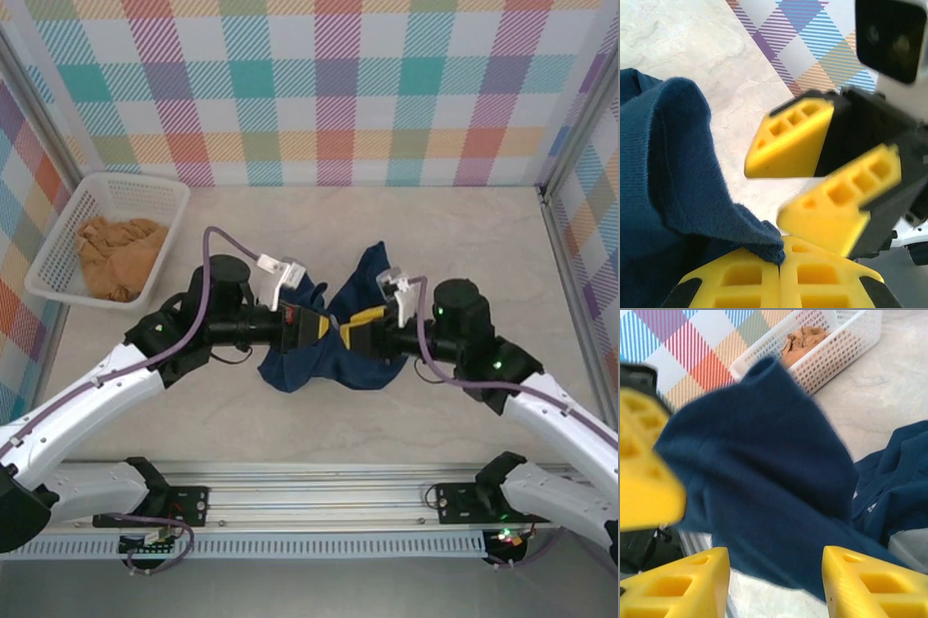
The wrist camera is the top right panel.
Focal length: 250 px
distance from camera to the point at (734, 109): 19.7 inches
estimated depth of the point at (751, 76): 22.8 inches
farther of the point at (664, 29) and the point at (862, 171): the point at (664, 29)
